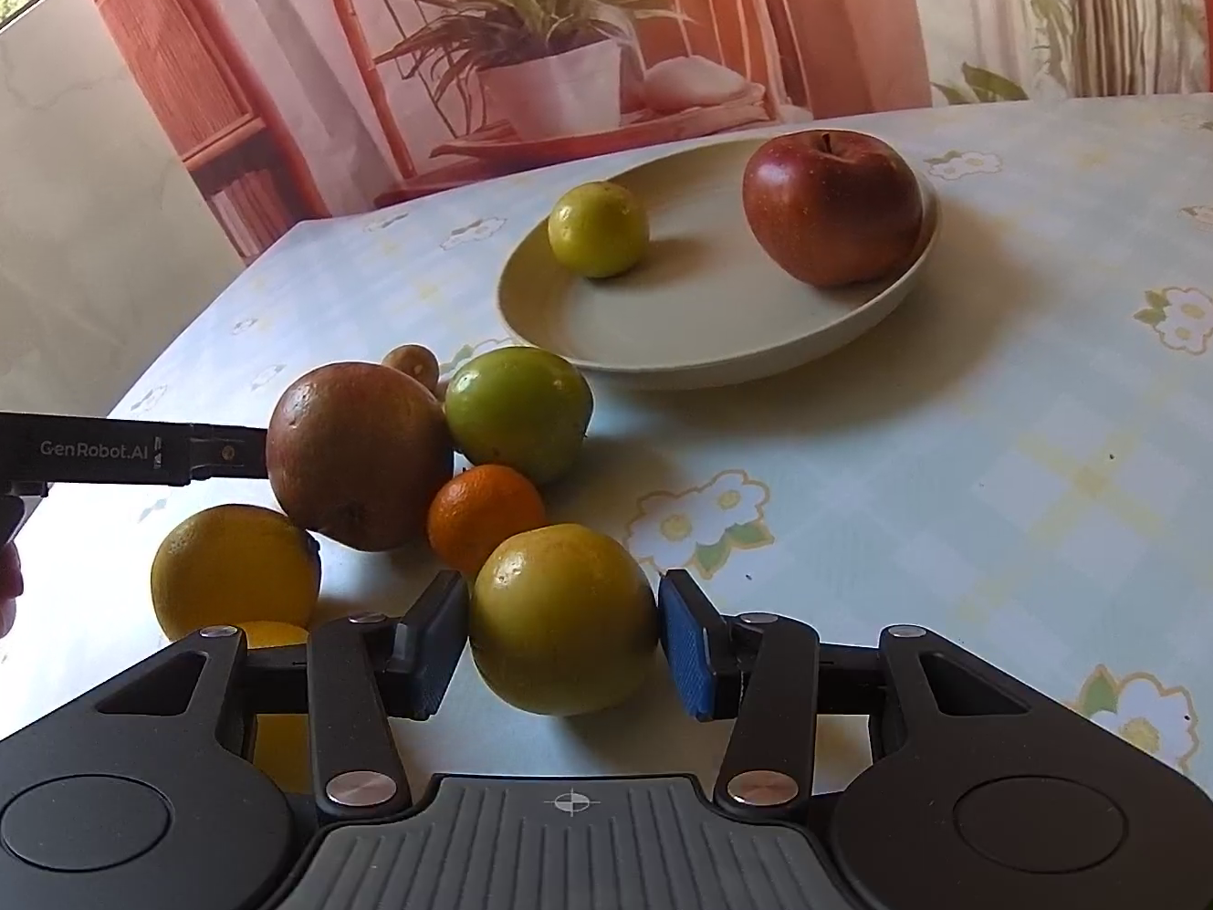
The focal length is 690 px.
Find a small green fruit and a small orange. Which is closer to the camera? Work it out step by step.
Small green fruit: pixel (598, 230), depth ≈ 30.0 cm
Small orange: pixel (484, 517), depth ≈ 19.5 cm
Comparison: 19.5 < 30.0
Answer: small orange
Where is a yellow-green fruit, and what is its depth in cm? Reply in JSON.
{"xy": [564, 618], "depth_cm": 11.9}
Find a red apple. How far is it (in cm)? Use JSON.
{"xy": [833, 207], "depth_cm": 21.4}
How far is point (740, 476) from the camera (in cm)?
20.8
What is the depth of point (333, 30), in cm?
57.0
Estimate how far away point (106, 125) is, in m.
0.791
